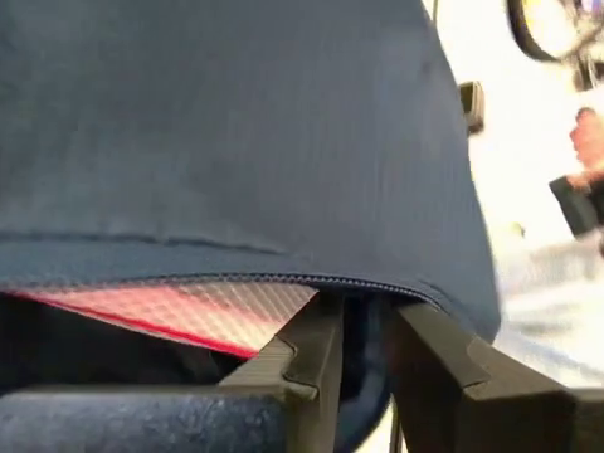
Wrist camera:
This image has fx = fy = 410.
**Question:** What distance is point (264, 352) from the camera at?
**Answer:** 6.7 cm.

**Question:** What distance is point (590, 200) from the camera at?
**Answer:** 28.3 cm.

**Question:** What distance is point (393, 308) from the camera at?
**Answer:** 8.7 cm.

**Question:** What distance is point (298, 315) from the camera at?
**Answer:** 8.3 cm.

